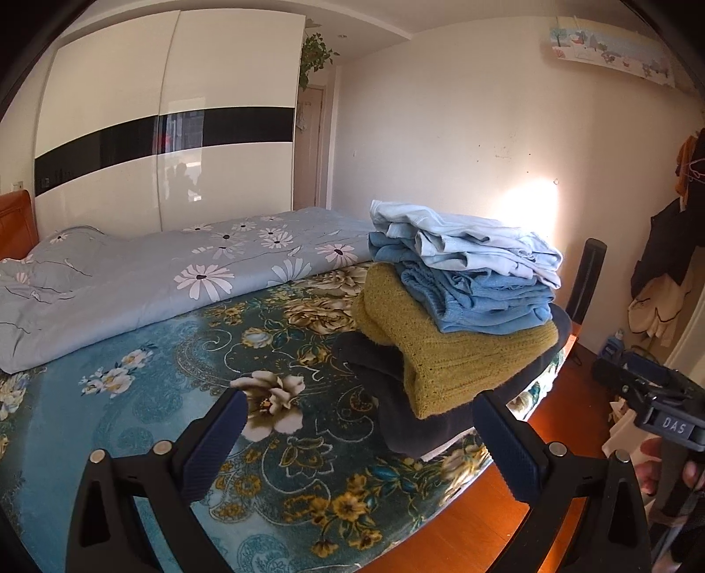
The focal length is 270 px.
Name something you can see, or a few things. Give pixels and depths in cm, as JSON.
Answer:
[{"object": "grey daisy quilt", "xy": [146, 269], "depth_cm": 79.3}, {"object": "white wardrobe", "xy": [163, 132], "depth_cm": 117.9}, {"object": "bed", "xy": [146, 397], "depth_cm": 41.0}]

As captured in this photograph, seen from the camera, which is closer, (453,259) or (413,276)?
(453,259)

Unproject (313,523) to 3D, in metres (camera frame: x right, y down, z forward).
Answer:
(-0.054, 0.273, 0.271)

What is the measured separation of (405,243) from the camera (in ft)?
1.078

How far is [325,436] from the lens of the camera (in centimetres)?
39.4

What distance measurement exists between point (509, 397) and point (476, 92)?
2386 mm

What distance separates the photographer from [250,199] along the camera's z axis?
1802 mm

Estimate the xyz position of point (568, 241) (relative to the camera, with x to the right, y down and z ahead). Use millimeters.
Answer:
(1461, -473, 1413)

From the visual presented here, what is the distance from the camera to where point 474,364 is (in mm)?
289

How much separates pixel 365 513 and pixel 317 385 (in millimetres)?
253

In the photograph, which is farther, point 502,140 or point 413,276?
point 502,140

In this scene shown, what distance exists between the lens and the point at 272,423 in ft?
1.334

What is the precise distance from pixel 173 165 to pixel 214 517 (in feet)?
6.385

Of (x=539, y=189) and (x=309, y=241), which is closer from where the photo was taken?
(x=309, y=241)

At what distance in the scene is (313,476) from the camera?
1.093 feet

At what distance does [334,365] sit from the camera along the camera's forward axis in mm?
541

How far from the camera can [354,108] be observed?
2730 millimetres

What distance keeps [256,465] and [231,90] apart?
2.141m
